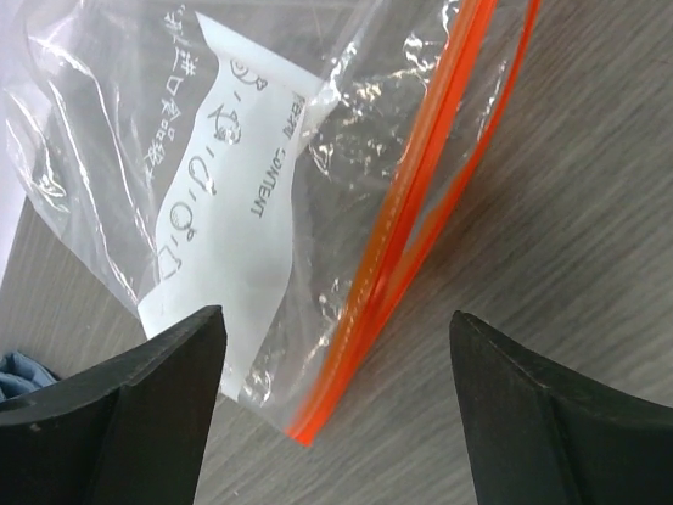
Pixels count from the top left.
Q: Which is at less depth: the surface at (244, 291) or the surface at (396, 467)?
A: the surface at (244, 291)
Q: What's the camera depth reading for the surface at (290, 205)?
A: 147 mm
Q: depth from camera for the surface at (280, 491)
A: 232 mm
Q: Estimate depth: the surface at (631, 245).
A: 128 mm
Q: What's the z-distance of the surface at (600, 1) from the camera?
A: 124 mm
